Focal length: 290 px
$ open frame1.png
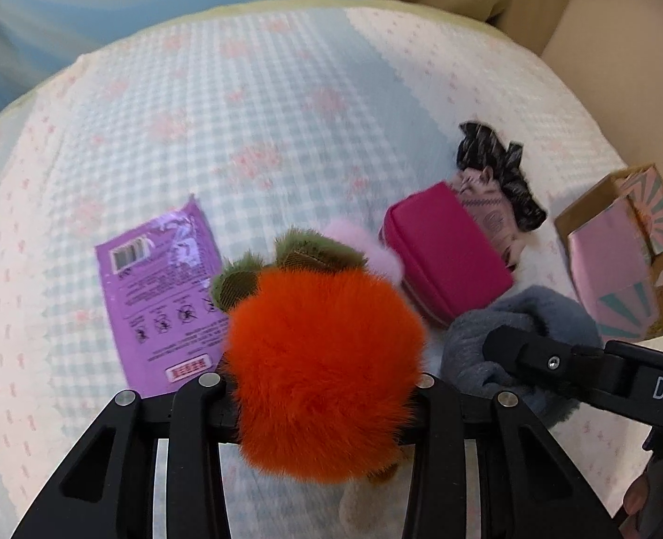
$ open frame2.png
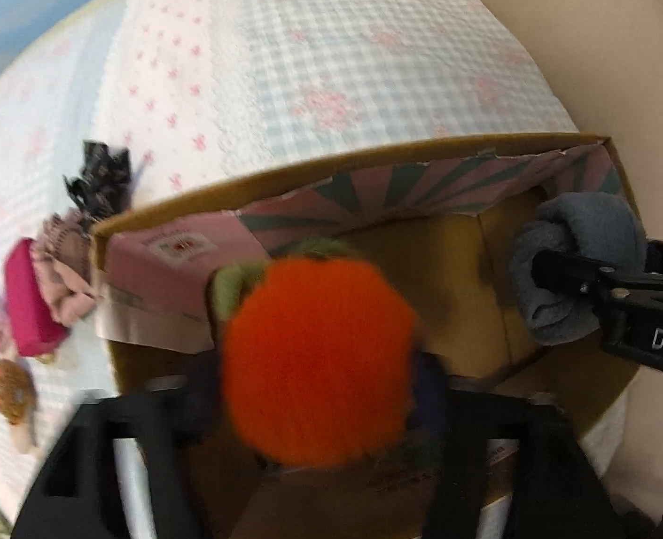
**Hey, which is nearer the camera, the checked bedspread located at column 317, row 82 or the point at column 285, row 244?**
point at column 285, row 244

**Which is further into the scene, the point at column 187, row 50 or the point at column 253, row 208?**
point at column 187, row 50

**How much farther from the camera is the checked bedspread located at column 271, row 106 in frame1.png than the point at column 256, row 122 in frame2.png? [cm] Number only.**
3.5

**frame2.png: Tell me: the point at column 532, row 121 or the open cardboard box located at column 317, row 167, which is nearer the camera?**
open cardboard box located at column 317, row 167

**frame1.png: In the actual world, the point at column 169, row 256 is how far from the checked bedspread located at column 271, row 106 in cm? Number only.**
15.9

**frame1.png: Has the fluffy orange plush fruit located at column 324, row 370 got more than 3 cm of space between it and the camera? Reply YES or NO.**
YES

